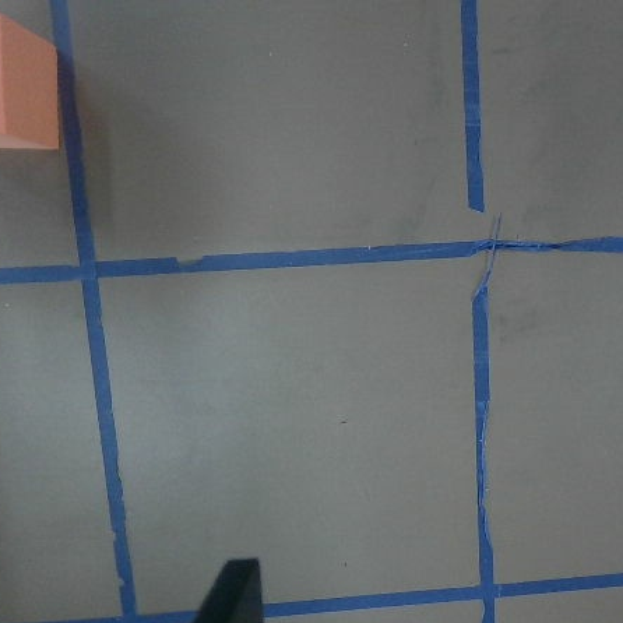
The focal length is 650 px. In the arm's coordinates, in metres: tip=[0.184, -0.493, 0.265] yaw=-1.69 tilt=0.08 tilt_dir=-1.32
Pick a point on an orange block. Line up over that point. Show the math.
Orange block: at (4, 63)
Going straight down, the gripper lands at: (399, 393)
Gap right in the image ≈ -0.202 m
Gap up in the image ≈ 0.190 m
Image right, in the arm's axes = (cos(yaw), sin(yaw)) = (cos(-1.69), sin(-1.69)) = (-0.119, -0.993)
Image up, in the arm's axes = (-sin(yaw), cos(yaw)) = (0.993, -0.119)
Move = gap right × image right + gap up × image up = -0.202 × (-0.119, -0.993) + 0.190 × (0.993, -0.119) = (0.213, 0.178) m
Target = tip + move = (0.184, -0.493) + (0.213, 0.178) = (0.397, -0.315) m
Length of the move = √(0.213² + 0.178²) = 0.278 m
Lined up already (within 0.02 m)? 0.278 ≥ 0.02, so no
